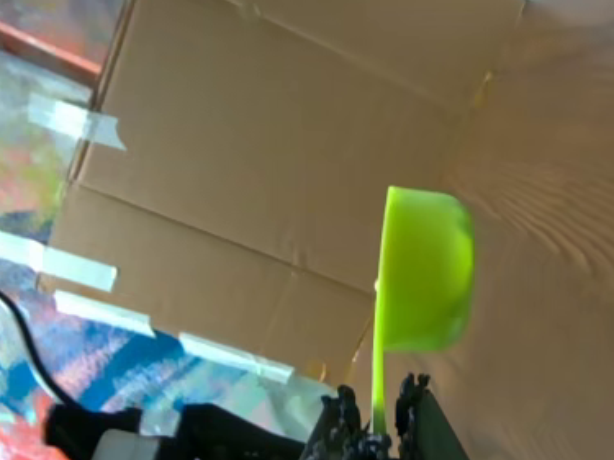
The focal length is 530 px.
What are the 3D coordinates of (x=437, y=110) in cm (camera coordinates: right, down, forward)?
(23.6, -21.3, 93.4)

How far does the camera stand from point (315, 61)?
0.905 m

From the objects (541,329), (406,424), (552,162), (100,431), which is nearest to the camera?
(406,424)

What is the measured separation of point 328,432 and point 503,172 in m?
0.718

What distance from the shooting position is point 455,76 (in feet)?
3.012

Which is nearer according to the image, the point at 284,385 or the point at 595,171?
the point at 595,171

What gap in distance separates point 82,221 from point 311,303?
435 mm

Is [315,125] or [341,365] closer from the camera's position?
[315,125]

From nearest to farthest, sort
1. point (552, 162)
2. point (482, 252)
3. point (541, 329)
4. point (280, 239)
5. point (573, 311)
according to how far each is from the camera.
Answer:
point (573, 311) < point (541, 329) < point (552, 162) < point (482, 252) < point (280, 239)

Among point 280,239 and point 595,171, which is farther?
point 280,239

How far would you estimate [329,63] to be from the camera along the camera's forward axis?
0.906 m

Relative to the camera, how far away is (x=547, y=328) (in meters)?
0.502

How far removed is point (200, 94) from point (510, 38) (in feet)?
1.778

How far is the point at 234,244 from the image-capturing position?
0.995 m

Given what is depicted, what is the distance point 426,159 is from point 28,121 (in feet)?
2.233

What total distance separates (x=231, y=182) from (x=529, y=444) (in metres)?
0.663

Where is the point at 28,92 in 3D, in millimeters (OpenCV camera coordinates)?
(-451, -225, 926)

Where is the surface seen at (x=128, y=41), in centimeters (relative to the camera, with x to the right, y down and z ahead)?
(-28.3, -30.3, 89.6)

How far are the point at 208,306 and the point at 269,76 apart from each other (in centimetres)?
43.8

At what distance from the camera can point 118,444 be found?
0.238 meters

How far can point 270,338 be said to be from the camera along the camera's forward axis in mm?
1050

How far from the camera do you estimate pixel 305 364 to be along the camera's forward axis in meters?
1.068

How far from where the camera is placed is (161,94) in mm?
919
